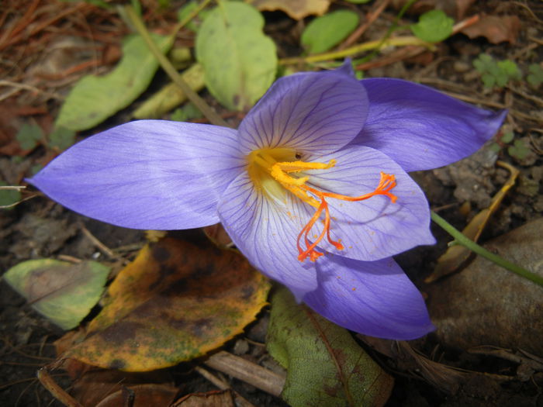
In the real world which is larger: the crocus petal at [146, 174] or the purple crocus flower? The purple crocus flower
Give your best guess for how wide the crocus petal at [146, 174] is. 2.0cm
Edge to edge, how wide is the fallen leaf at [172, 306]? 2.8cm
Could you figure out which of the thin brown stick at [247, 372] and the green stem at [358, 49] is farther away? The green stem
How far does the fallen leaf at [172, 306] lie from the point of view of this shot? 13.2cm
